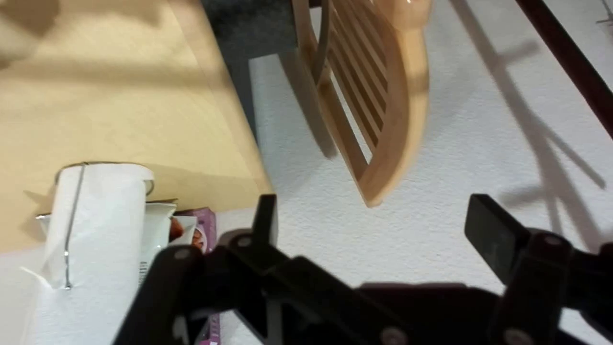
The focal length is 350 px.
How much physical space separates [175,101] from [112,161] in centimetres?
20.2

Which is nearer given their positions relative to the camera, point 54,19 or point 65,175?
point 54,19

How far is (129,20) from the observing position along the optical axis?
38.0 cm

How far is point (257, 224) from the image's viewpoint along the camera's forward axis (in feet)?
0.424

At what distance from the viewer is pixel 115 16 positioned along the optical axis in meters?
0.374

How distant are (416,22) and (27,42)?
1.349ft

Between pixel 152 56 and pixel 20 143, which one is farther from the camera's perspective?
pixel 20 143

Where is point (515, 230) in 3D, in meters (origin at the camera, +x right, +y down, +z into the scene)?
(0.074, 0.020, 0.127)

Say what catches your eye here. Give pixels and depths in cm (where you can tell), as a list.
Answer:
- paper roll (96, 221)
- wooden chair (407, 95): 41.4 cm
- white wall (430, 215)

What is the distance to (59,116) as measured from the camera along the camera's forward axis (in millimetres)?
493

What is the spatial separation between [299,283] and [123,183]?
625 millimetres

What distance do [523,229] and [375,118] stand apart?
0.439 meters

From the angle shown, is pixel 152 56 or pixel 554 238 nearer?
pixel 554 238

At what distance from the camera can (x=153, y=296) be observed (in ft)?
0.294

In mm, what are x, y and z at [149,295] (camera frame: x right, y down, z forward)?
(-41, 31, 90)

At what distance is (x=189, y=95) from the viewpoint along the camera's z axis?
1.635 ft

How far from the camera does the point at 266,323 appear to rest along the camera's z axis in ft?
0.335

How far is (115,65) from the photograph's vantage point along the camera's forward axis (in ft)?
1.416
